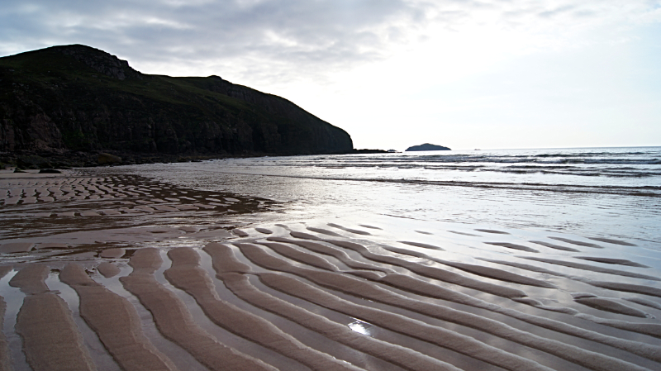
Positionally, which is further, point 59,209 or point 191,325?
point 59,209

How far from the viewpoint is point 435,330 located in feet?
7.65

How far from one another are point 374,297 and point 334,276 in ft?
2.14

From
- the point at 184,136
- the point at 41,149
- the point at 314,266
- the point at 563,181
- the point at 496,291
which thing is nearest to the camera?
the point at 496,291

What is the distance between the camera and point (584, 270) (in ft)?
12.1

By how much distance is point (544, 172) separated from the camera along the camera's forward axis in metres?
19.7

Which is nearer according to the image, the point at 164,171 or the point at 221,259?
the point at 221,259

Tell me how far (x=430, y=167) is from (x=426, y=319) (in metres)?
25.7

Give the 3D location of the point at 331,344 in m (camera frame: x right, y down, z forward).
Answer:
(0.01, 0.95, 2.17)

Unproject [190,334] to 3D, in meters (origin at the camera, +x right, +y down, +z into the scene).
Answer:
(-0.88, 0.94, 2.28)

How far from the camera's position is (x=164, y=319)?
252 centimetres

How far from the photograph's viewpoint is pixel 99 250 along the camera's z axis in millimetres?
4586

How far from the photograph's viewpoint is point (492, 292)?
3.07 meters

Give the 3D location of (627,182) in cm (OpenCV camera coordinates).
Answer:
(1117, -12, 1364)

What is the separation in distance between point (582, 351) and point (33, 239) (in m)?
6.48

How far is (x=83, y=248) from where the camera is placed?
470 cm

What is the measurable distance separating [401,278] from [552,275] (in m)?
1.50

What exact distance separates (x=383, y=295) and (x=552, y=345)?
122 centimetres

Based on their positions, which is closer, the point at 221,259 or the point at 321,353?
the point at 321,353

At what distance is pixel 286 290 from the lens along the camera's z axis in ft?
10.3

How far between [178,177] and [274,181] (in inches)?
245

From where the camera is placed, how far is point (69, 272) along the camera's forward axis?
3660 millimetres

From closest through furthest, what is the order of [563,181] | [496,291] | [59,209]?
[496,291]
[59,209]
[563,181]
